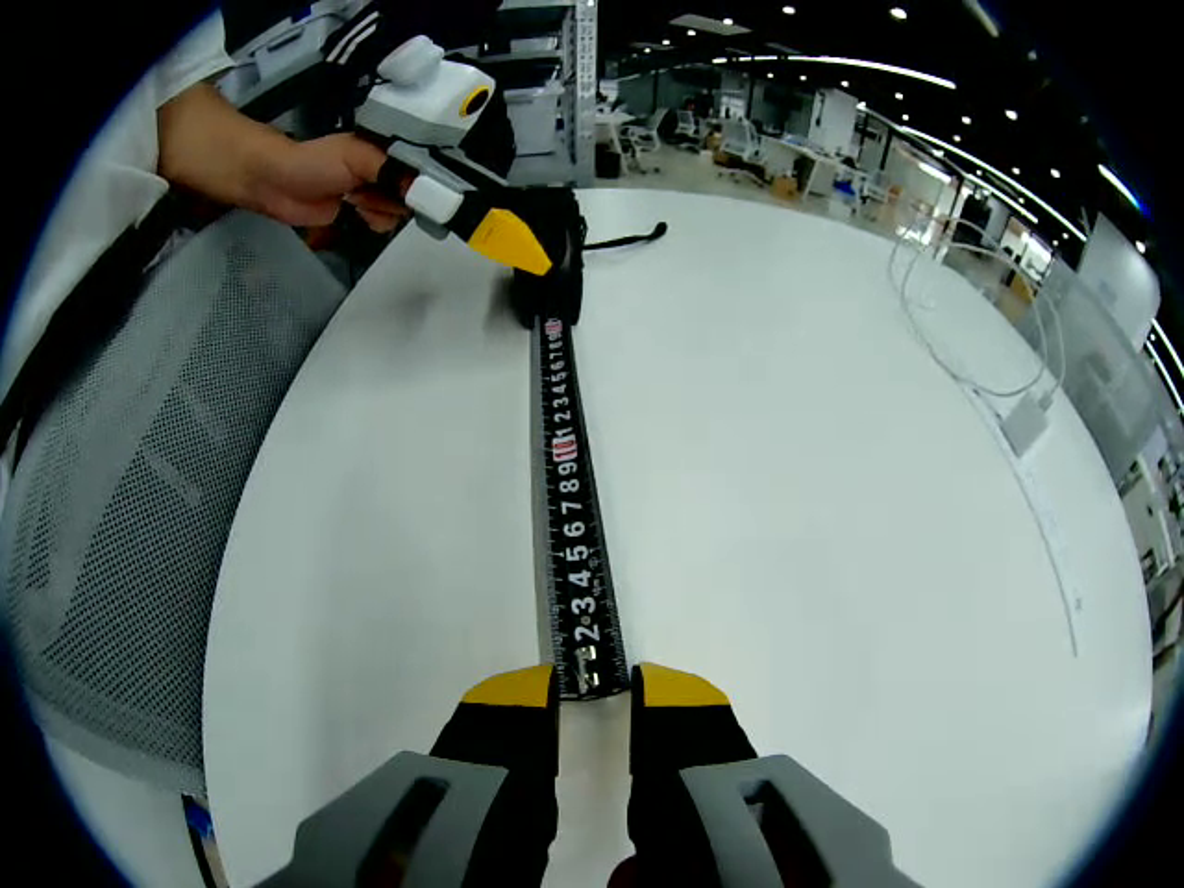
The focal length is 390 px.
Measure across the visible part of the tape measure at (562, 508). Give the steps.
Physical size ≈ 2.3 cm
Endpoints: (540, 512), (597, 502)
Size in pixels = √((597 - 540)² + (512 - 502)²) = 58 px
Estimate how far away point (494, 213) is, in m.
0.186
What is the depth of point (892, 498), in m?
0.177
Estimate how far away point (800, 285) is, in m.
0.309
